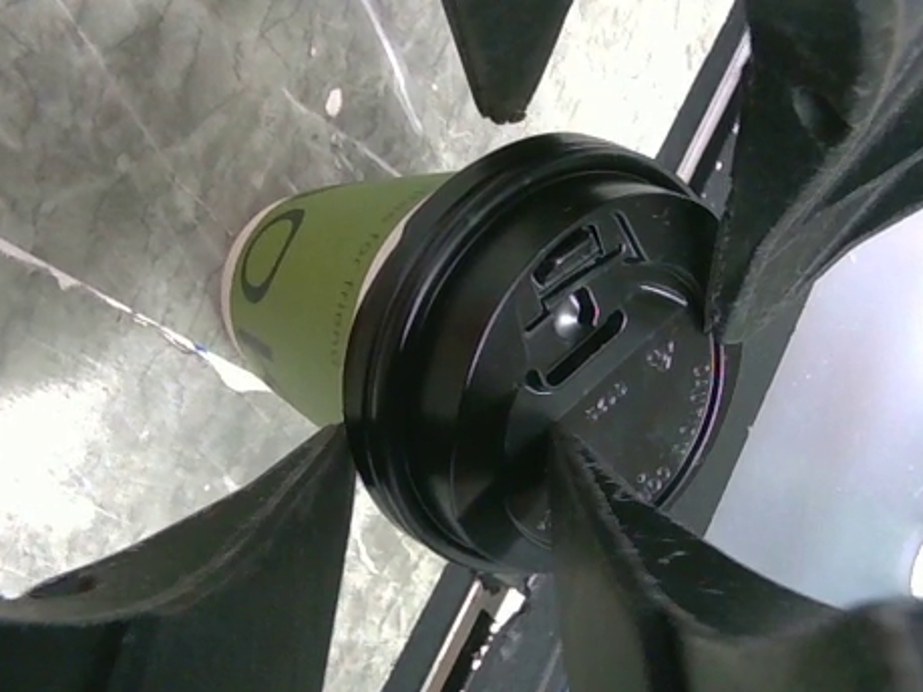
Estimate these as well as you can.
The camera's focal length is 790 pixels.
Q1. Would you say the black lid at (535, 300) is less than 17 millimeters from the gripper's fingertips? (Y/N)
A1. N

